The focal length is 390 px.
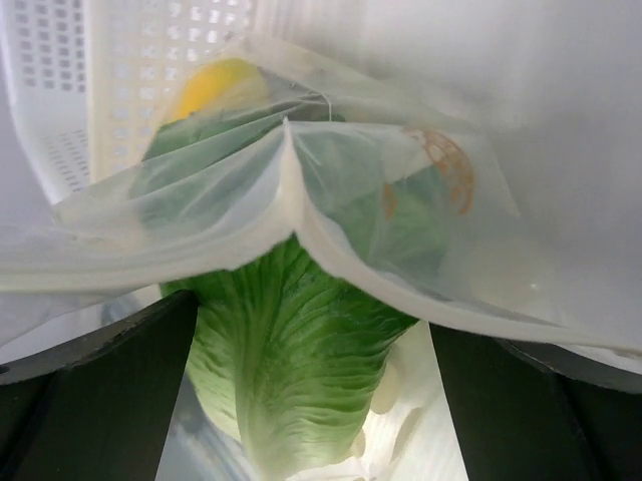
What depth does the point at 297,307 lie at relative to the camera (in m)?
0.12

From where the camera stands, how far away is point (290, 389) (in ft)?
0.41

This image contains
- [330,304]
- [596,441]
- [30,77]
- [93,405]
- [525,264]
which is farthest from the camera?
[30,77]

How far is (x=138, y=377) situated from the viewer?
4.01 inches

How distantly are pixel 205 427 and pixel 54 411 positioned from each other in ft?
1.33

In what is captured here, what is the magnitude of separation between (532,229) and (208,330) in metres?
0.12

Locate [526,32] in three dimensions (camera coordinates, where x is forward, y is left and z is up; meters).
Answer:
(0.136, -0.072, 0.074)

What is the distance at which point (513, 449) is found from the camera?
87 mm

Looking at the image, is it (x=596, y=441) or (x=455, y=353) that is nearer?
(x=596, y=441)

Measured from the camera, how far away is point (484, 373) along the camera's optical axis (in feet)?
0.34

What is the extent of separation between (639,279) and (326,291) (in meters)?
0.10

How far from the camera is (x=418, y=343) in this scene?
0.19 meters

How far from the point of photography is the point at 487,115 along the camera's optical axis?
151 millimetres

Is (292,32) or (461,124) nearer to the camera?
(461,124)

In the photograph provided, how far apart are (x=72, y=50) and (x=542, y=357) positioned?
459 mm

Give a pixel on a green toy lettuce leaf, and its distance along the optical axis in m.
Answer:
[281, 401], 0.128 m

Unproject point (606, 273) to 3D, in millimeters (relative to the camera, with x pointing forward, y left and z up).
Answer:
(132, -97, -10)

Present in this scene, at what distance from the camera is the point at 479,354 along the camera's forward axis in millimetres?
105
